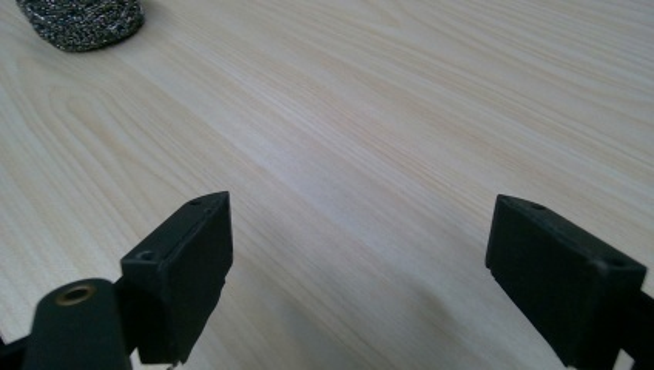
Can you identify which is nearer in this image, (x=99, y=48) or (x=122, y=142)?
(x=122, y=142)

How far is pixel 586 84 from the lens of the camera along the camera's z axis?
0.174 meters

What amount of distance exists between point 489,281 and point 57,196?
180 mm

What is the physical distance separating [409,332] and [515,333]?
36 mm

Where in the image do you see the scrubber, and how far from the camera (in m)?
(82, 23), 0.178 m

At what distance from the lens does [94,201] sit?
0.466ft

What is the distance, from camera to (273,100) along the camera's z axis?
171 mm

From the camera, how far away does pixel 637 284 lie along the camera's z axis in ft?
0.195

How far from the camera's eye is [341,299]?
0.392 feet

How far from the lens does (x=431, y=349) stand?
111 millimetres

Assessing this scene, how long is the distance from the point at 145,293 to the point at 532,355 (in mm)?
118

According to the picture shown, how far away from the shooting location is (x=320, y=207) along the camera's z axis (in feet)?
0.456

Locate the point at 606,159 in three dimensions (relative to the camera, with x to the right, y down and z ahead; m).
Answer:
(0.125, -0.011, 0.149)

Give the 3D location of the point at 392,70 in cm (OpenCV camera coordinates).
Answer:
(3.6, -6.2, 18.2)

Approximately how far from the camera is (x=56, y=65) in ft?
0.617

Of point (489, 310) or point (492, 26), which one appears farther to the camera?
point (492, 26)

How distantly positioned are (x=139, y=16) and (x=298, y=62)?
0.336 feet

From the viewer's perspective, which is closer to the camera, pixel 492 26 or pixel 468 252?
pixel 468 252
